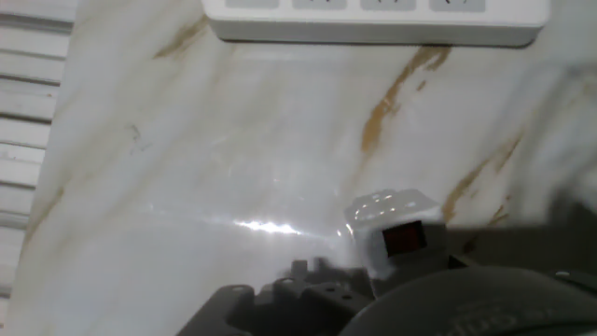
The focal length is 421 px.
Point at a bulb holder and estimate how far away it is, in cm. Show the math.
Pixel: (397, 233)
Endpoints: (359, 251), (442, 217)
Size in the image = √((442 − 359)² + (251 − 217)²) = 90 px
Physical size ≈ 4.3 cm
Distance from the camera = focal length × physical size ÷ size in the image = 421 × 4.3 ÷ 90 = 20.1 cm
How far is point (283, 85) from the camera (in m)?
0.288
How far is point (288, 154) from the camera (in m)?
0.281
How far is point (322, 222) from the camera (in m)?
0.272
